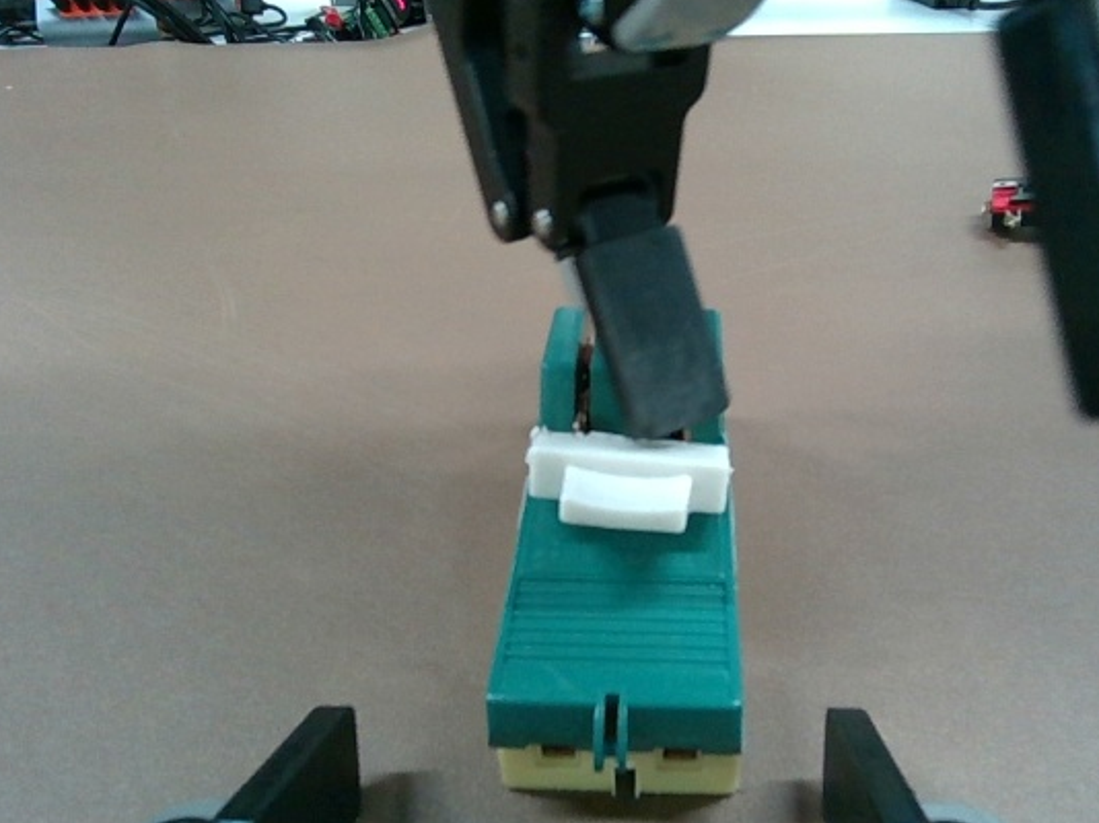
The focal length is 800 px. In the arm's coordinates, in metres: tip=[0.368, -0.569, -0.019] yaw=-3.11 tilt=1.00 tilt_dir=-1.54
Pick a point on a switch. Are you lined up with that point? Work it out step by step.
Switch: at (620, 612)
Going straight down, the gripper lands at: (592, 756)
Offset right in the image: about 0.006 m
Offset up in the image: about 0.006 m
Image right, in the arm's axes = (cos(yaw), sin(yaw)) = (cos(-3.11), sin(-3.11)) = (-1.000, -0.032)
Image up, in the arm's axes = (-sin(yaw), cos(yaw)) = (0.032, -1.000)
Move = offset right * image right + offset up * image up = 0.006 * (-1.000, -0.032) + 0.006 * (0.032, -1.000) = (-0.006, -0.006) m
New position = tip + move = (0.368, -0.569) + (-0.006, -0.006) = (0.362, -0.575) m
Distance to move = sqrt((-0.006)^2 + (-0.006)^2) = 0.008 m
Lined up (within 0.02 m)? 0.008 < 0.02, so yes
